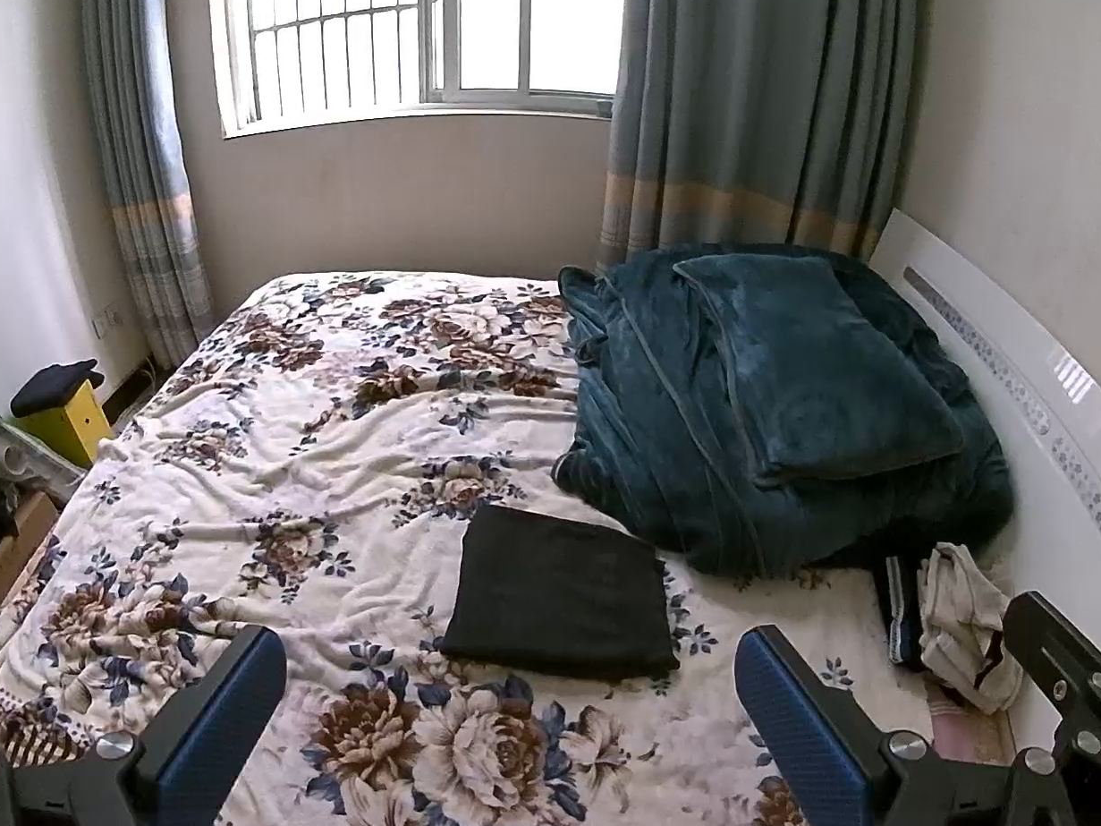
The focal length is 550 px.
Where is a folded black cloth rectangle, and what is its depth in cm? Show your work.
Pixel: (560, 594)
Edge pixels: (459, 577), (670, 622)
Apparent span = √((670 − 459)² + (622 − 577)²) = 216 px
True span ≈ 30.2 cm
Distance from the camera = focal length × true span ÷ apparent span = 550 × 30.2 ÷ 216 = 76.9 cm
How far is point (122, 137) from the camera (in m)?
1.364
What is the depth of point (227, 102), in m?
1.489
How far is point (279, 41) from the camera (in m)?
1.486
